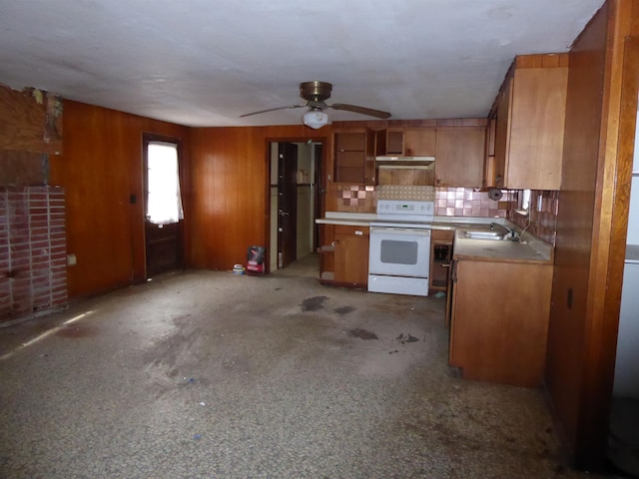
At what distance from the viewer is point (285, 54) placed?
274 centimetres

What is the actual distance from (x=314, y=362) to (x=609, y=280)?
1.94 m

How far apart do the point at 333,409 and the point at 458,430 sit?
685 millimetres

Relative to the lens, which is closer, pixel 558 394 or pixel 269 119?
pixel 558 394

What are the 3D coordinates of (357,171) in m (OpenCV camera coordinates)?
(0.48, -0.85, 5.38)

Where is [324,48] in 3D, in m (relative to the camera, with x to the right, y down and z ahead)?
(0.03, -1.15, 2.61)

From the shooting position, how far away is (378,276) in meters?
5.12

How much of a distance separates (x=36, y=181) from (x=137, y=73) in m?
1.60

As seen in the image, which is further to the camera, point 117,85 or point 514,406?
point 117,85

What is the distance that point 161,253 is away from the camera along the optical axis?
18.9 ft

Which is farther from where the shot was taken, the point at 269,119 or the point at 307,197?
the point at 307,197

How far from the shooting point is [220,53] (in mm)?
2742

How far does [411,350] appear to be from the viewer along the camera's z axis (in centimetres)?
338

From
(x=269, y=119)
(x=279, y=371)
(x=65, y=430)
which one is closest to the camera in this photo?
(x=65, y=430)

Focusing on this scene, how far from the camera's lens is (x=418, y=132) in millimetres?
5184

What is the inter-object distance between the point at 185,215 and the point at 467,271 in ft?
14.7

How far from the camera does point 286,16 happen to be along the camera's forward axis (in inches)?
84.7

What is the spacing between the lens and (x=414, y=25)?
88.8 inches

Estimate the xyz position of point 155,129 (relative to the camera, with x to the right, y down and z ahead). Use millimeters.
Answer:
(-2070, -1391, 5453)

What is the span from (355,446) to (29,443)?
5.23ft

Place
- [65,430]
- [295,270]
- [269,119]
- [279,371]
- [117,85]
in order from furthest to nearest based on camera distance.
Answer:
1. [295,270]
2. [269,119]
3. [117,85]
4. [279,371]
5. [65,430]

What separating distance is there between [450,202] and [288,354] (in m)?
3.21

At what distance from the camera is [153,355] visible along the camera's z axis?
319 centimetres
